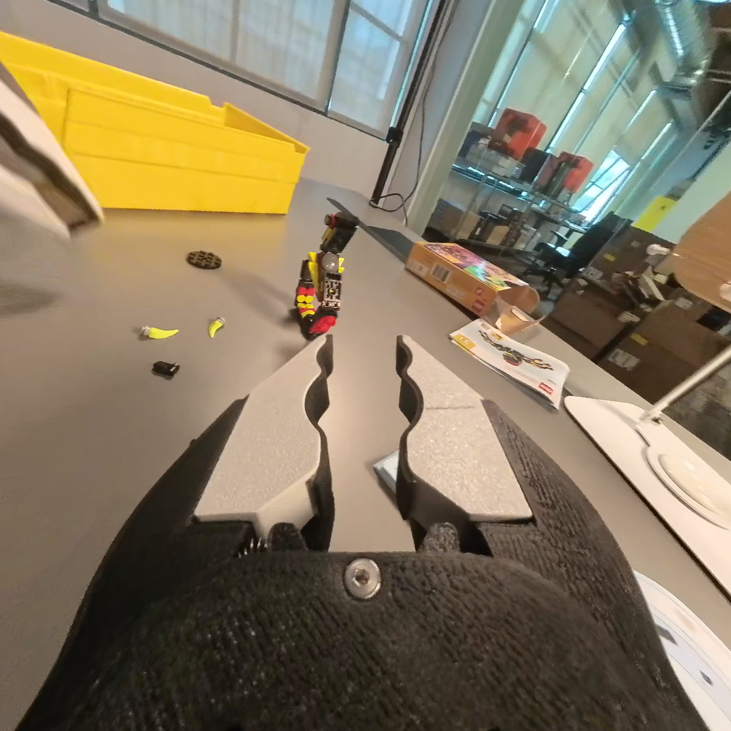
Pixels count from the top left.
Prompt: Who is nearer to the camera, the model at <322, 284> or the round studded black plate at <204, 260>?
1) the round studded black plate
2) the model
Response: 2) the model

